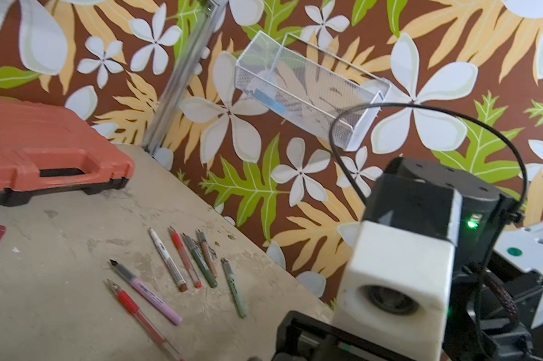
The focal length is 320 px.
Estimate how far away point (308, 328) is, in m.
0.168
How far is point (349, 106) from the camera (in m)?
0.682
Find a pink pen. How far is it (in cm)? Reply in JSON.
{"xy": [123, 270], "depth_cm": 41.8}
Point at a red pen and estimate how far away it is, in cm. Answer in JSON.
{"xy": [177, 239], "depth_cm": 54.6}
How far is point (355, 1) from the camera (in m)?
0.660
